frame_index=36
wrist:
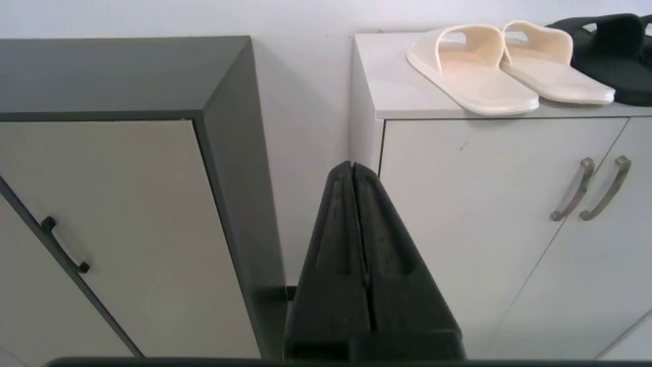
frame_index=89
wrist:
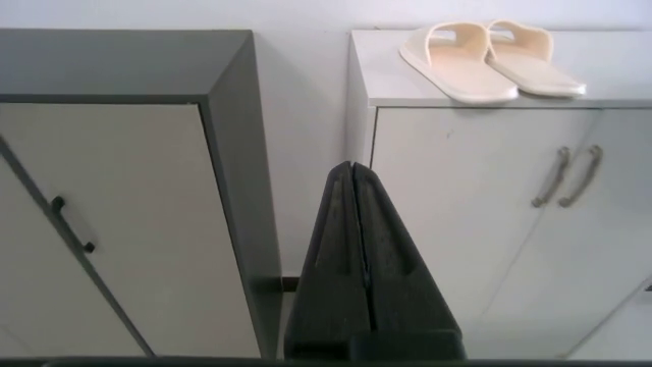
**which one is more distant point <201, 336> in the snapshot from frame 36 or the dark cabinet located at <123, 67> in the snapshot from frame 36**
Between point <201, 336> in the snapshot from frame 36 and the dark cabinet located at <123, 67> in the snapshot from frame 36, the one lying at greater depth is point <201, 336> in the snapshot from frame 36.

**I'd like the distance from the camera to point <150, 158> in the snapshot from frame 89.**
The camera is separated from point <150, 158> in the snapshot from frame 89 by 313mm.

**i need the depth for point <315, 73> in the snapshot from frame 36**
Relative to the camera, point <315, 73> in the snapshot from frame 36 sits at a depth of 442mm.

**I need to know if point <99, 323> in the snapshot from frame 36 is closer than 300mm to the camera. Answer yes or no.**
No.

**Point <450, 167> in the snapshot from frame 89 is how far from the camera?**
The camera is separated from point <450, 167> in the snapshot from frame 89 by 309mm.

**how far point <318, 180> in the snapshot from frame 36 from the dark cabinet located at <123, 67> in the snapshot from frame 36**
The real-world distance between point <318, 180> in the snapshot from frame 36 and the dark cabinet located at <123, 67> in the snapshot from frame 36 is approximately 322mm.

